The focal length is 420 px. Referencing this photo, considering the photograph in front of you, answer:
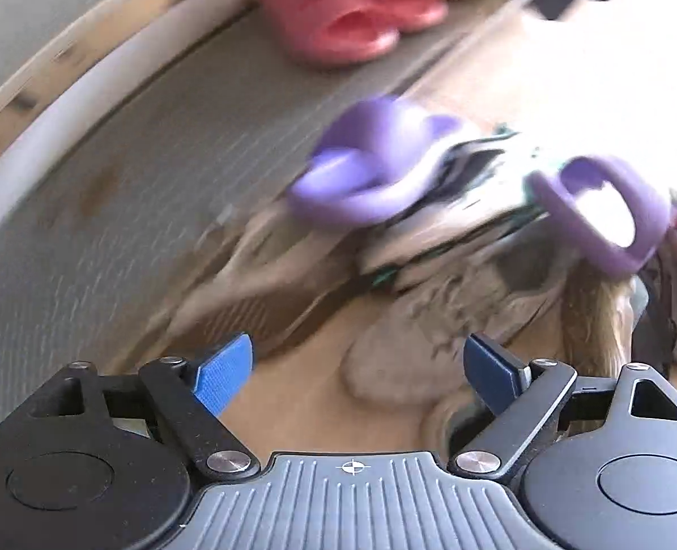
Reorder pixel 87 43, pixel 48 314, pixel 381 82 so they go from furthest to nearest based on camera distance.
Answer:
pixel 381 82 > pixel 48 314 > pixel 87 43

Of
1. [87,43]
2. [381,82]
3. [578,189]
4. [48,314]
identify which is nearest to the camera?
[87,43]

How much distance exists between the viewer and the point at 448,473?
64 millimetres

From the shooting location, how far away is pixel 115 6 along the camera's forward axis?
0.138m

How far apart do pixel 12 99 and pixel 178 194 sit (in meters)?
0.279

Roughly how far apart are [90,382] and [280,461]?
5.2 cm

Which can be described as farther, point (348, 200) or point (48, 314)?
point (48, 314)

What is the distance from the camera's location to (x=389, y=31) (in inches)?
17.12

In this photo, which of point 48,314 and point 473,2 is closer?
point 48,314

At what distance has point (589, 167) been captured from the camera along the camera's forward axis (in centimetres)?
28.0

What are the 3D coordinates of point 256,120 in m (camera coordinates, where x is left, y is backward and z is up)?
(0.089, -0.430, 0.165)

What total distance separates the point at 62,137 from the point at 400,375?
485 mm

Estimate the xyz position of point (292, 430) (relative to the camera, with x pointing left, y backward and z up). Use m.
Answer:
(0.037, -0.313, -0.121)

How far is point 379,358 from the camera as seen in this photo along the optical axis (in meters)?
0.320

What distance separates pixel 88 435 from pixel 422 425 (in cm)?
28.2

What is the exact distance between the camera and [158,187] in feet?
1.345

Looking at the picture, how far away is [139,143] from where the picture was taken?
1.441ft

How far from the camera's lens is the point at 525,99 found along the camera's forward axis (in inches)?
18.90

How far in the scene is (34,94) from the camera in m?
0.133

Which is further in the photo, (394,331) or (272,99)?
(272,99)

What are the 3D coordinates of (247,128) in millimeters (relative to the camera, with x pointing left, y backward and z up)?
(98, -428, 155)

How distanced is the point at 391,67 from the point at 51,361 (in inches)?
19.22
